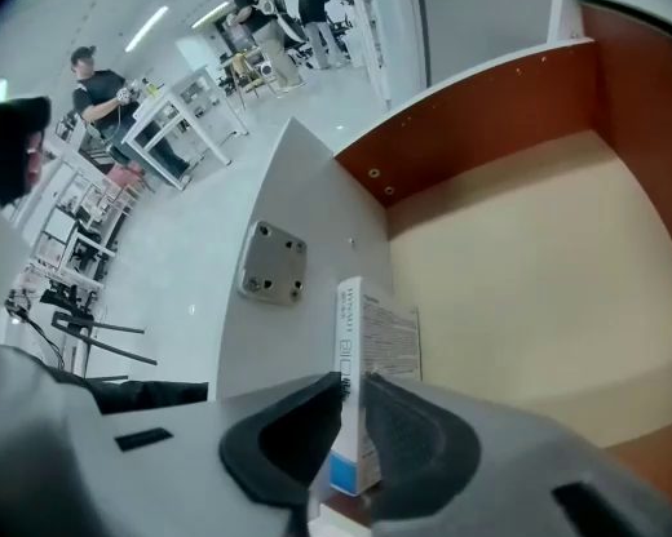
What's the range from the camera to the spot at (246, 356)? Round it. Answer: 3 inches
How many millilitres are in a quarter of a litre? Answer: There are 250 millilitres in a quarter of a litre.
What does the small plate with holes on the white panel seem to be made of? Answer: It seems to be made of metal.
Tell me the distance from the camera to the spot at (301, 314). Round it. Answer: 4 inches
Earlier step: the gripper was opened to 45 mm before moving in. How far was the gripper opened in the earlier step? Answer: It was opened to 45 mm.
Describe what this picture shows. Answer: A gripper with two black fingertips is at a small white box with a blue end, in an open compartment with reddish-brown and white sides, while people are seen in a bright workspace behind.
